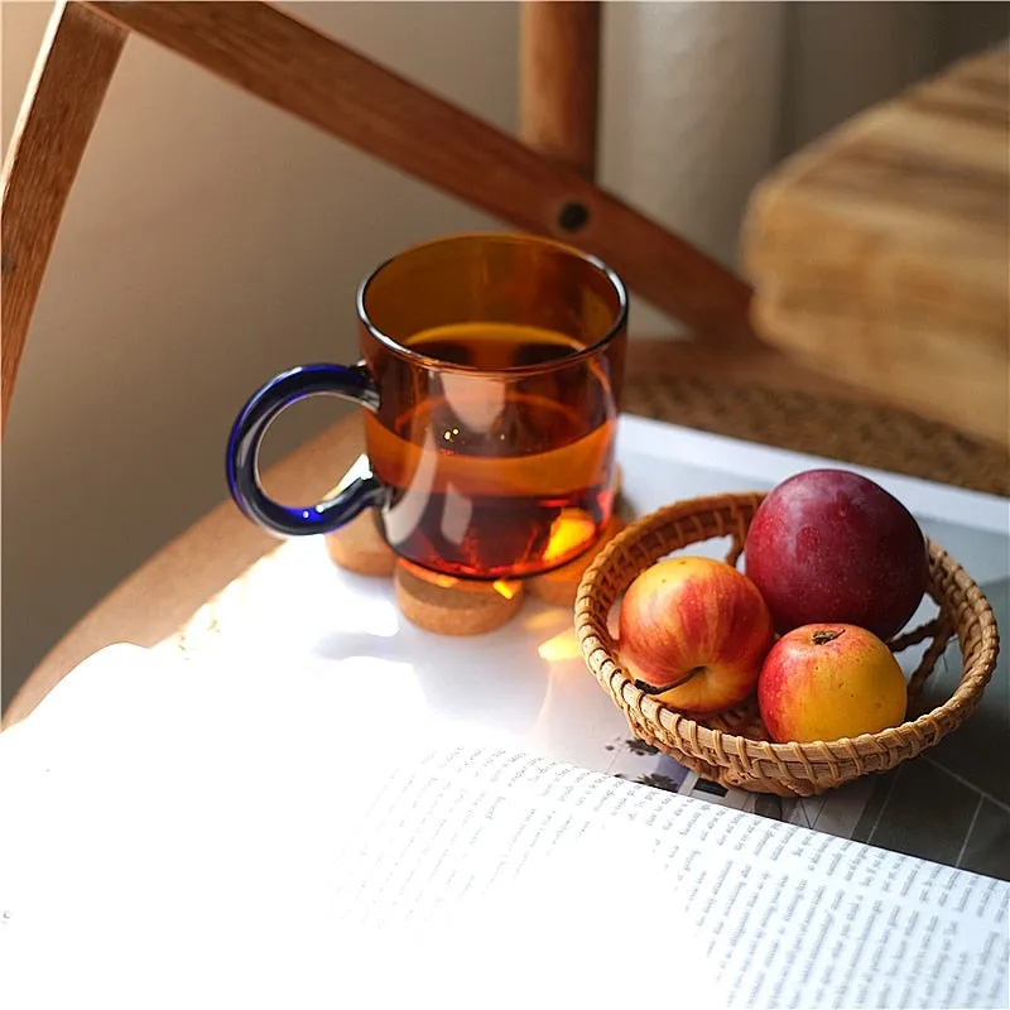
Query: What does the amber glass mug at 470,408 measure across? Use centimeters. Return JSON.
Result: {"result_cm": 13.2}
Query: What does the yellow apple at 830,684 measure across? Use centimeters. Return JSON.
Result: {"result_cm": 4.1}
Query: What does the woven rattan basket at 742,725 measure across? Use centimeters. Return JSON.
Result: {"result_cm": 11.5}
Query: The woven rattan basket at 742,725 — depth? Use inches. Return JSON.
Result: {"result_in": 25.2}
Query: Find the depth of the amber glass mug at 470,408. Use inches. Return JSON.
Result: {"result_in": 25.9}
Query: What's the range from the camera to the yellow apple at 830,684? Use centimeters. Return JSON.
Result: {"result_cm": 60.3}
